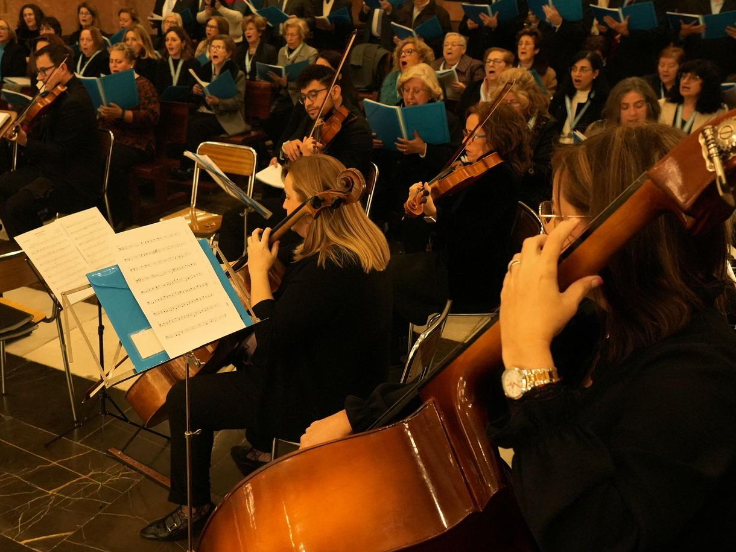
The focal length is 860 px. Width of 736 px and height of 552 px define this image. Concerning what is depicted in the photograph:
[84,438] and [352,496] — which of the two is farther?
[84,438]

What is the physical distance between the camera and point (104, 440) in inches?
137

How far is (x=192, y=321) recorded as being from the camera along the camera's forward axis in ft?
7.77

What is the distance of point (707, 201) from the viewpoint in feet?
3.65

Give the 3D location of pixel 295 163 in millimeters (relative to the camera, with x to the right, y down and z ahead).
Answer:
(-240, -373, 2843)

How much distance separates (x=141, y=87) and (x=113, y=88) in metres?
0.35

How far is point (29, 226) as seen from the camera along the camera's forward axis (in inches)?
204

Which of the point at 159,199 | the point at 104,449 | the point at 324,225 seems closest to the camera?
the point at 324,225

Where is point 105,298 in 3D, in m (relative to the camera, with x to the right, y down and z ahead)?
(-0.72, 0.06, 2.33)

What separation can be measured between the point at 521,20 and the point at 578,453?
629 cm

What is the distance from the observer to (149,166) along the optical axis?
6006 mm

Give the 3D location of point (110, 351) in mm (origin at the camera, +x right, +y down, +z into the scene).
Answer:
(-1285, 377, 4240)

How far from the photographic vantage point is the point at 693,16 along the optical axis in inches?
231

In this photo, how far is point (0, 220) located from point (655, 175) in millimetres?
5362

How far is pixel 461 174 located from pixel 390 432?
8.31 feet

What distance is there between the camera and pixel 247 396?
9.15 ft

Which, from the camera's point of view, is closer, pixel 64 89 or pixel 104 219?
pixel 104 219

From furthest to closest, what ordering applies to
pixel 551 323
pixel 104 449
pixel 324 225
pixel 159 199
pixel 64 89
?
pixel 159 199, pixel 64 89, pixel 104 449, pixel 324 225, pixel 551 323

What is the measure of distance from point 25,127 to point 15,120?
0.41 meters

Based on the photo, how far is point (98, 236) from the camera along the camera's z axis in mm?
3013

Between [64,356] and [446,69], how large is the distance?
146 inches

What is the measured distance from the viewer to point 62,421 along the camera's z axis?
141 inches

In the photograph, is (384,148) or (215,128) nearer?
(384,148)
